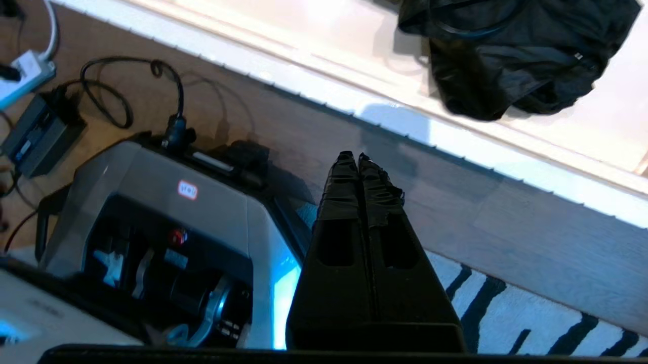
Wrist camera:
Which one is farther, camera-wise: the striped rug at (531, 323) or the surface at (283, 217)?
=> The striped rug at (531, 323) is further.
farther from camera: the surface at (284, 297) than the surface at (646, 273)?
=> No
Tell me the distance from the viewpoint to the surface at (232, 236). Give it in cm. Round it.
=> Roughly 48 cm.
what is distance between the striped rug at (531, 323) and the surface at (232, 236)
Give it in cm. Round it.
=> I get 63 cm.
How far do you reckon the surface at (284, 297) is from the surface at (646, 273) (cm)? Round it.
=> ~67 cm
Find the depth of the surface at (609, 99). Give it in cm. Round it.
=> That's 29 cm.
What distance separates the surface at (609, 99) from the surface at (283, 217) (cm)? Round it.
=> About 40 cm.
